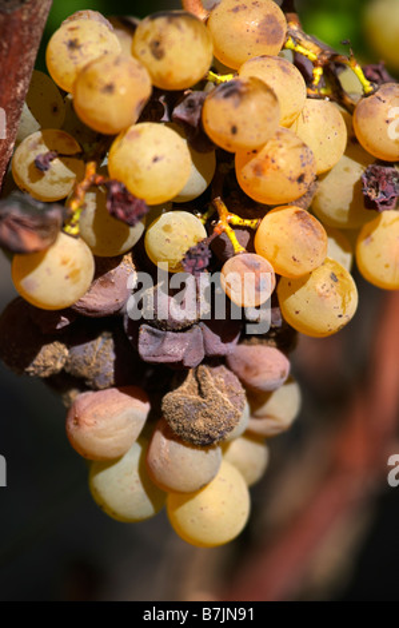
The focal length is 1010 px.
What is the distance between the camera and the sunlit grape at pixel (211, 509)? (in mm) about 178 mm
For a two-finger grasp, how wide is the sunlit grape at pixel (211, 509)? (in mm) about 15 mm
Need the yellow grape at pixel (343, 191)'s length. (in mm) about 15 mm
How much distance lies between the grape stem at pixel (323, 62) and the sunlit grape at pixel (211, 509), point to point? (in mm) about 79 mm
